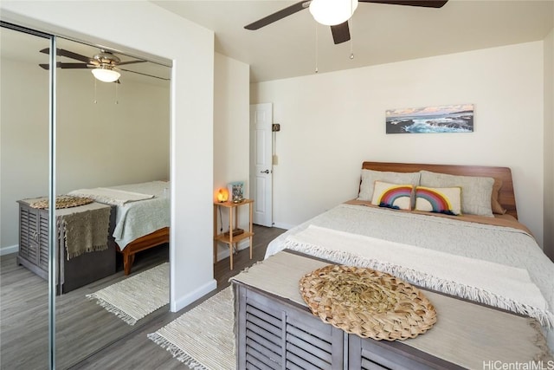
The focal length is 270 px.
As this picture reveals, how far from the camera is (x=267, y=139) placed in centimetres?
441

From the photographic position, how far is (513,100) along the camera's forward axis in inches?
110

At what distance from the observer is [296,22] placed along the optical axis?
7.58ft

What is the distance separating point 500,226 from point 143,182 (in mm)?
2857

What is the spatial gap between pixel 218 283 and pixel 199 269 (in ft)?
1.17

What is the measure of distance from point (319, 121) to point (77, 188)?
3152mm

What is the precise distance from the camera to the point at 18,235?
1556mm

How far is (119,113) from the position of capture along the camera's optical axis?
6.15 feet

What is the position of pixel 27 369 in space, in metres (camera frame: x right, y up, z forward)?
(-1.42, -1.05, 1.52)

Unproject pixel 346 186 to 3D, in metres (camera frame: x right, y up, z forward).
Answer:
(1.00, -0.02, 3.82)

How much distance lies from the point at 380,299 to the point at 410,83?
3034 mm

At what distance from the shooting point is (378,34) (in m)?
2.52

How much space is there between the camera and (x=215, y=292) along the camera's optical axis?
252cm

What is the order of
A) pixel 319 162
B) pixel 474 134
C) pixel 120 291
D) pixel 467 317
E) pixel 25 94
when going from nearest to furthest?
pixel 467 317, pixel 25 94, pixel 120 291, pixel 474 134, pixel 319 162

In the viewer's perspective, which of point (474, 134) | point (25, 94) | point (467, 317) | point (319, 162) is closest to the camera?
point (467, 317)

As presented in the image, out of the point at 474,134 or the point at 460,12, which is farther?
the point at 474,134

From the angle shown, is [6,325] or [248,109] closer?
[6,325]

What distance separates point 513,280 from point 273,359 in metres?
1.17

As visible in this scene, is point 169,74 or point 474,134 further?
point 474,134

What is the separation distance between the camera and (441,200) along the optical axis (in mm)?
2570

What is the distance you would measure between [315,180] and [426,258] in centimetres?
265

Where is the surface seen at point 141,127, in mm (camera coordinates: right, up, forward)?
(-1024, 432, 2018)

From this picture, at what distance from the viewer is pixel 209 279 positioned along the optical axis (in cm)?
254
